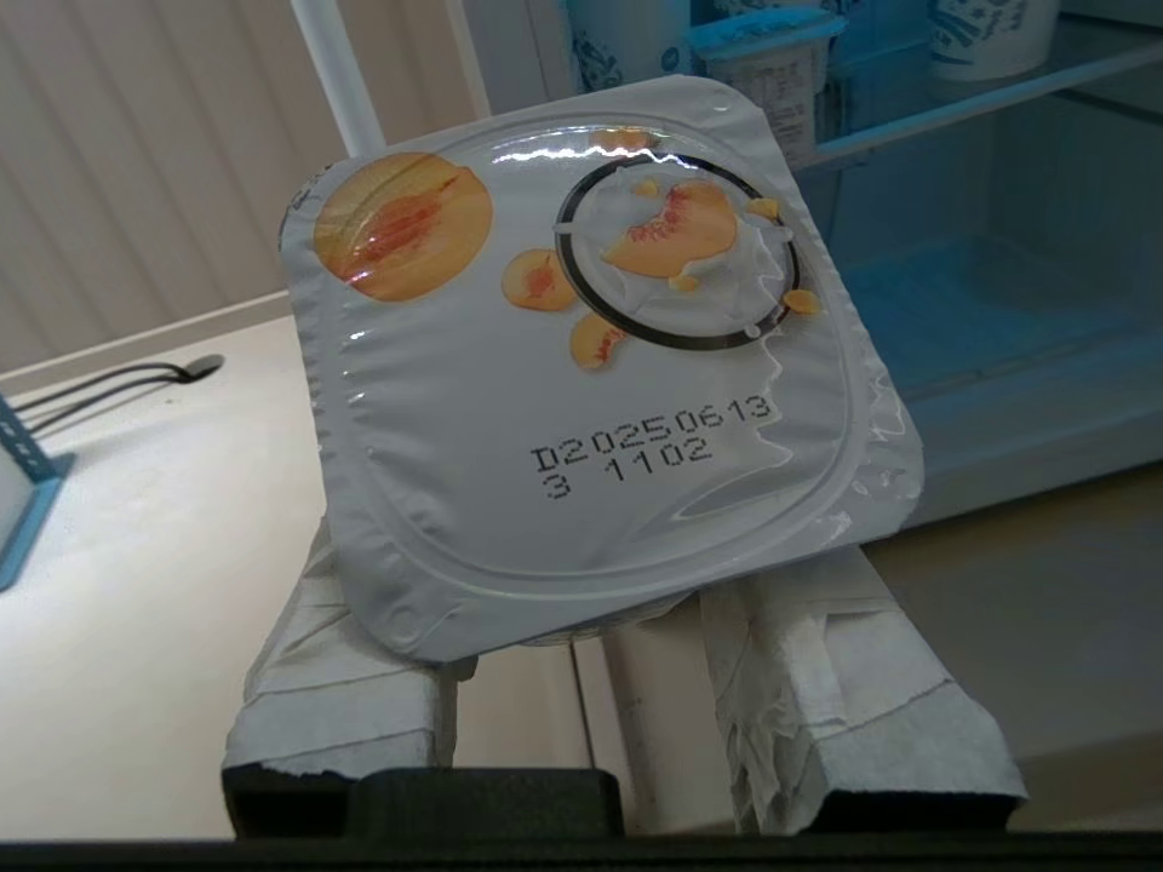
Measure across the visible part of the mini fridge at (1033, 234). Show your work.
Physical size ≈ 21.8 cm
Opposite edges: (1033, 70), (1033, 492)
Size in pixels = 492 − 70 = 422 px
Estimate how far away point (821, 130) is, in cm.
38.0
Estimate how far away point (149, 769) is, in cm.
45.5
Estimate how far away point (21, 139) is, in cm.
81.9
